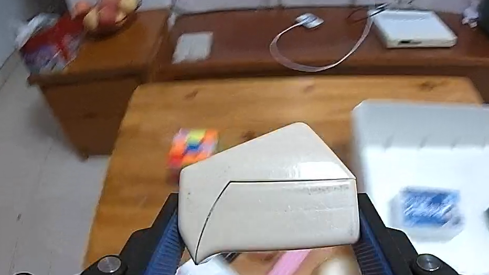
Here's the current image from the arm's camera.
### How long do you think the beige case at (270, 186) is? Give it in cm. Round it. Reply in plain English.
From one end to the other, the beige case at (270, 186) is roughly 6cm.

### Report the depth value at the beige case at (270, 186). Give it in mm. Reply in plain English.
The camera sees the beige case at (270, 186) at a depth of 101mm.

